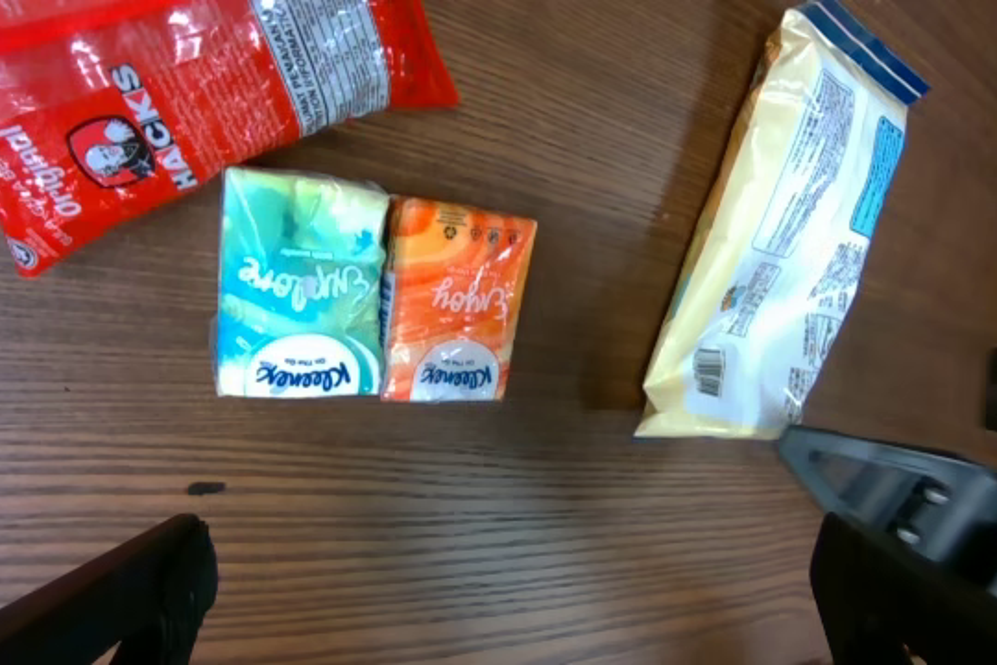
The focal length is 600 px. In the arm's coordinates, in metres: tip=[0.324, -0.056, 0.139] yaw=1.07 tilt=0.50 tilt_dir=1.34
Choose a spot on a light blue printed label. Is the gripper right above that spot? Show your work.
Light blue printed label: pixel (888, 137)
Spot straight below the gripper: (339, 331)
Offset right in the picture ≈ 0.290 m
Offset up in the picture ≈ 0.062 m
Picture right, in the arm's axes = (cos(yaw), sin(yaw)) = (cos(1.07), sin(1.07)) = (0.480, 0.877)
Picture up, in the arm's axes = (-sin(yaw), cos(yaw)) = (-0.877, 0.480)
Move = offset right × picture right + offset up × picture up = 0.290 × (0.480, 0.877) + 0.062 × (-0.877, 0.480) = (0.085, 0.284) m
Target = tip + move = (0.324, -0.056) + (0.085, 0.284) = (0.409, 0.228) m
Length of the move = √(0.085² + 0.284²) = 0.296 m
Lined up (within 0.02 m)? 0.296 ≥ 0.02, so no
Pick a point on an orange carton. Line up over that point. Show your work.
Orange carton: pixel (458, 266)
Spot straight below the gripper: (339, 331)
Offset right in the picture ≈ 0.045 m
Offset up in the picture ≈ 0.016 m
Picture right, in the arm's axes = (cos(yaw), sin(yaw)) = (cos(1.07), sin(1.07)) = (0.480, 0.877)
Picture up, in the arm's axes = (-sin(yaw), cos(yaw)) = (-0.877, 0.480)
Move = offset right × picture right + offset up × picture up = 0.045 × (0.480, 0.877) + 0.016 × (-0.877, 0.480) = (0.008, 0.047) m
Target = tip + move = (0.324, -0.056) + (0.008, 0.047) = (0.332, -0.009) m
Length of the move = √(0.008² + 0.047²) = 0.048 m
Lined up already (within 0.02 m)? 0.048 ≥ 0.02, so no
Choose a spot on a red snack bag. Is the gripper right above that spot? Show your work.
Red snack bag: pixel (100, 98)
Spot straight below the gripper: (339, 331)
Offset right in the picture ≈ -0.053 m
Offset up in the picture ≈ 0.070 m
Picture right, in the arm's axes = (cos(yaw), sin(yaw)) = (cos(1.07), sin(1.07)) = (0.480, 0.877)
Picture up, in the arm's axes = (-sin(yaw), cos(yaw)) = (-0.877, 0.480)
Move = offset right × picture right + offset up × picture up = -0.053 × (0.480, 0.877) + 0.070 × (-0.877, 0.480) = (-0.087, -0.013) m
Target = tip + move = (0.324, -0.056) + (-0.087, -0.013) = (0.237, -0.069) m
Length of the move = √((-0.087)² + (-0.013)²) = 0.088 m
Lined up (within 0.02 m)? 0.088 ≥ 0.02, so no
